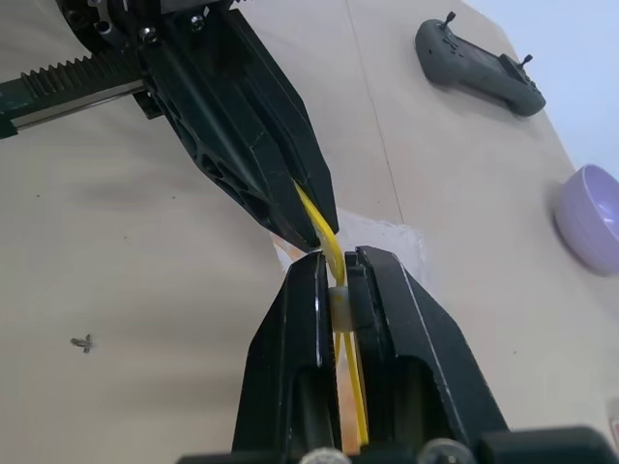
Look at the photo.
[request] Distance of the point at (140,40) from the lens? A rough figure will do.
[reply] 4 inches
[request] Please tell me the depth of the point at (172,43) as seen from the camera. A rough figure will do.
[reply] 4 inches
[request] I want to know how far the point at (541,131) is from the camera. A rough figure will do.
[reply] 23 inches
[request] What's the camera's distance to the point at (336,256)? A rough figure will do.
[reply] 4 inches
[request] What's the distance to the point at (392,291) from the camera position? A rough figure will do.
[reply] 3 inches
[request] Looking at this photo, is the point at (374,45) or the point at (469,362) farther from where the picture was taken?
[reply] the point at (374,45)
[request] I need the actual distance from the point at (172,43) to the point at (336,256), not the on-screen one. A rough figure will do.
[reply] 3 inches
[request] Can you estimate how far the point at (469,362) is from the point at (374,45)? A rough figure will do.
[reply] 16 inches
